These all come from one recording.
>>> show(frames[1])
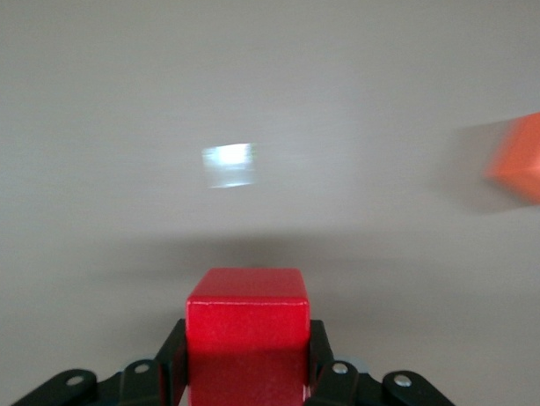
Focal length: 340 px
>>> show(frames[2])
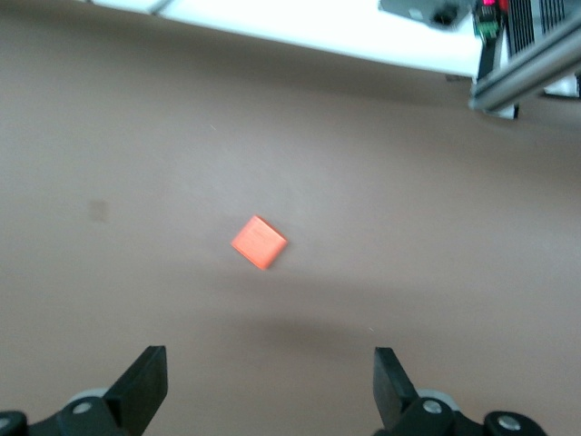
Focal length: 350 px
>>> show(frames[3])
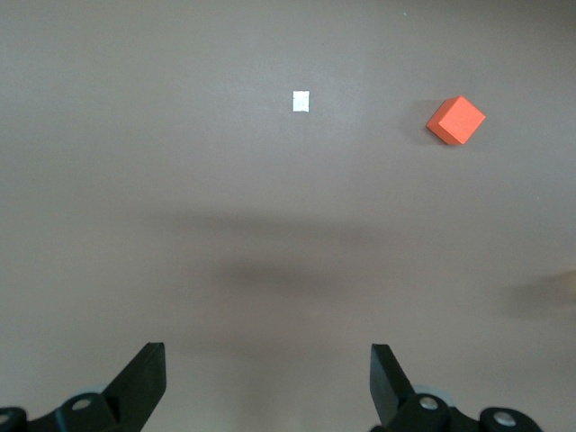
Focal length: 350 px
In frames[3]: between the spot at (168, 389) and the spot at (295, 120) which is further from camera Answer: the spot at (168, 389)
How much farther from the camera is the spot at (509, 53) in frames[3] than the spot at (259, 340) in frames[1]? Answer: 0.379 meters
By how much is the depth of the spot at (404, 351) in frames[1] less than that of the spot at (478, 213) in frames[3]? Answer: 0.307 meters
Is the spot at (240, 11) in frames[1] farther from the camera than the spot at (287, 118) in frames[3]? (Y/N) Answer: N
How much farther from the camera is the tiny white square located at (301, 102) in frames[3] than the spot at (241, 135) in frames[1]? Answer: 0.276 meters
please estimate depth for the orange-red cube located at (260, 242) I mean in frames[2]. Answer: approx. 0.443 meters
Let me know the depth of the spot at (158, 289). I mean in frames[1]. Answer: approx. 0.249 meters
